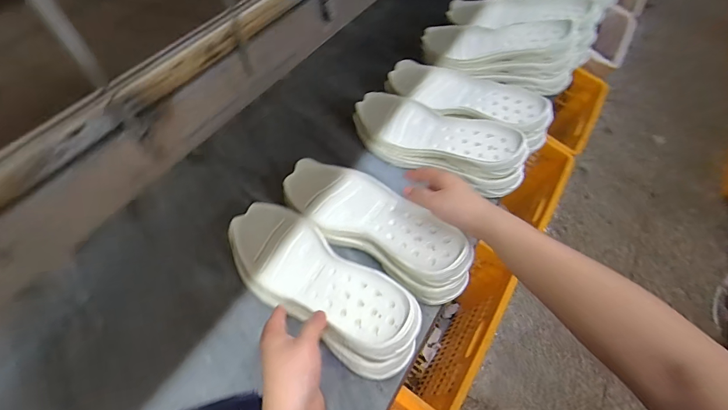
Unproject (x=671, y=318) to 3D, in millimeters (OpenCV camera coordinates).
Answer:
(256, 95, 309)

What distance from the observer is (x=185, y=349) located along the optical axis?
475 millimetres

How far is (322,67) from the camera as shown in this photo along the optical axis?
2.804 ft

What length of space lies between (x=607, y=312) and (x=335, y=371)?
11.67 inches

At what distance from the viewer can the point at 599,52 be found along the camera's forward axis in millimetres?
1828

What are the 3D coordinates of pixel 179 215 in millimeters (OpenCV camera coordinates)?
(-303, 18, 609)

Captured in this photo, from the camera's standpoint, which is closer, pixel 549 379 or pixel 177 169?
pixel 177 169

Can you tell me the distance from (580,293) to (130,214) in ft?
2.139

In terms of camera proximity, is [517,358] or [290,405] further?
[517,358]

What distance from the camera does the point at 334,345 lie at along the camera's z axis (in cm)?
43.6

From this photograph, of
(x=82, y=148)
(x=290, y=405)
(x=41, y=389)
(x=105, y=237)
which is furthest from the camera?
(x=105, y=237)

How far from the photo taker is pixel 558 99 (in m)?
1.842

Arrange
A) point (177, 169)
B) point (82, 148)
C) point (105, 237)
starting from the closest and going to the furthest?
point (82, 148) < point (105, 237) < point (177, 169)

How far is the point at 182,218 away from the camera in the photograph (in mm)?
607

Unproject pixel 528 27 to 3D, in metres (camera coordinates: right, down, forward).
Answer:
(0.337, -0.363, 0.760)

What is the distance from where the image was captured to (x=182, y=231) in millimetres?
592

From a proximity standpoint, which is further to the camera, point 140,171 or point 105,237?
point 105,237

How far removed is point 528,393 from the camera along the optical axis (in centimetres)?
128.5

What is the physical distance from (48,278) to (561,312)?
684mm

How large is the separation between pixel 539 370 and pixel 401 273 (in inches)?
43.83

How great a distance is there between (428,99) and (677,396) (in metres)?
0.562

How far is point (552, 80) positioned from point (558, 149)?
59.7 centimetres

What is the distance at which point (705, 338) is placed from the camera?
29.5cm
